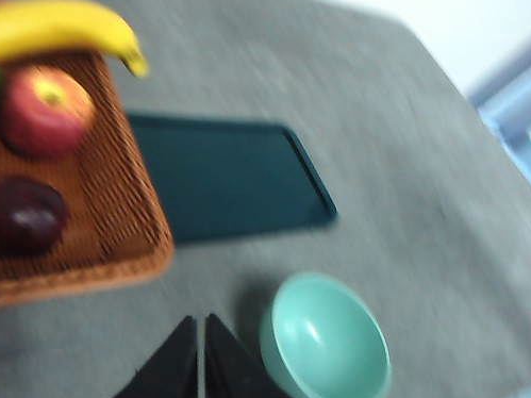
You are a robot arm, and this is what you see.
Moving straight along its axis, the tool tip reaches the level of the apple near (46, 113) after 26.9 centimetres.
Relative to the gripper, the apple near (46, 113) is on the left.
